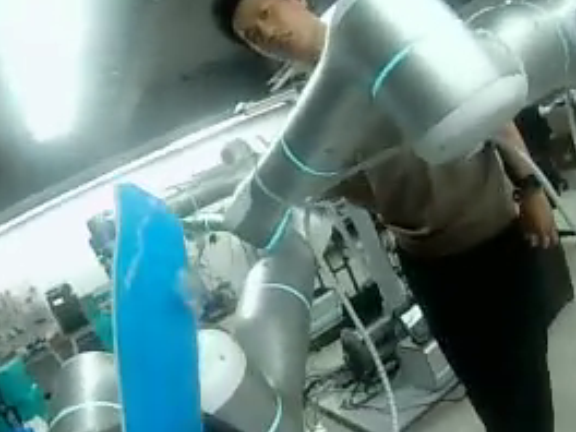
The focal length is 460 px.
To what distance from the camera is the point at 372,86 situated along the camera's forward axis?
0.519 m

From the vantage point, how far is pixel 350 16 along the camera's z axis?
50.2 cm

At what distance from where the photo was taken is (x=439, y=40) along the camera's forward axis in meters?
0.457

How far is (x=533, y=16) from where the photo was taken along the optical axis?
53.3cm

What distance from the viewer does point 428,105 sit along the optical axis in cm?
46.8

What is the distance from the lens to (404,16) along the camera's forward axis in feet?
1.540
